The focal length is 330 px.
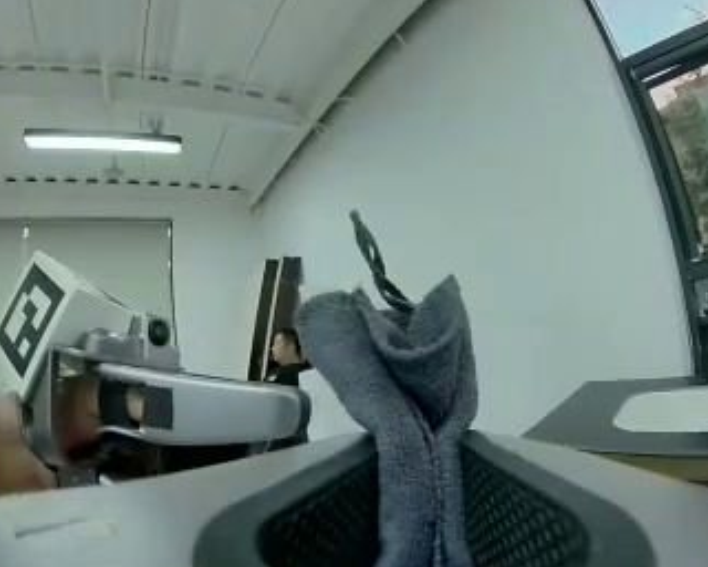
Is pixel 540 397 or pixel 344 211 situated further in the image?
pixel 344 211

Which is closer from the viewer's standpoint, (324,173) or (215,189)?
(324,173)

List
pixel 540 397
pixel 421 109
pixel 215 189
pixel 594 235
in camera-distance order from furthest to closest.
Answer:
1. pixel 215 189
2. pixel 421 109
3. pixel 540 397
4. pixel 594 235

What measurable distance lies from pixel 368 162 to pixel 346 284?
896 millimetres

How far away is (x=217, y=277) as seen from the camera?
4.13 m

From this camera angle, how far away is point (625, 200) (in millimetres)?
858

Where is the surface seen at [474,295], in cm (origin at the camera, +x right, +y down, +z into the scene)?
(54.9, 6.0, 146.8)

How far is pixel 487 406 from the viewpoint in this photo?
1.43 meters

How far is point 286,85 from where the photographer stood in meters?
2.46

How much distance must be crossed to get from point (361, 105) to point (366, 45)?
43.6 centimetres

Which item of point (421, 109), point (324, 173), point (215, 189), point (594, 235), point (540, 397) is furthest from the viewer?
point (215, 189)

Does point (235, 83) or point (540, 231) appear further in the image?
point (235, 83)

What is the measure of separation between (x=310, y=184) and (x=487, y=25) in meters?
2.00

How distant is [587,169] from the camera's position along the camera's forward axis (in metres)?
0.96

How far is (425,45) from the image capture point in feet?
5.41

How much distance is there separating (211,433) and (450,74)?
6.099 ft

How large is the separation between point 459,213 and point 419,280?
449 millimetres

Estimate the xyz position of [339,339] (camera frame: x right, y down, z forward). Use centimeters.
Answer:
(-0.5, 1.7, 10.2)

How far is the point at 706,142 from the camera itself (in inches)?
30.10

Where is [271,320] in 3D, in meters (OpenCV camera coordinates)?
(-0.733, 0.320, 3.000)

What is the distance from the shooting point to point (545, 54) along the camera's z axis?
1.04 meters

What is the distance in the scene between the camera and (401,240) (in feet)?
6.32

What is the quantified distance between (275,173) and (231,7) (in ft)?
6.39
